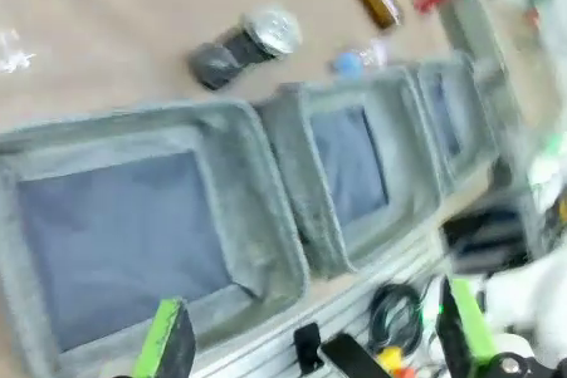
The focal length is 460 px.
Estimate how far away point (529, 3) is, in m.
1.98
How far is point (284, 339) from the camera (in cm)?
70.9
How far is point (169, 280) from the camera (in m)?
0.46
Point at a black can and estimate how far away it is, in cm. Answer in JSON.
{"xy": [245, 47], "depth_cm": 45.8}
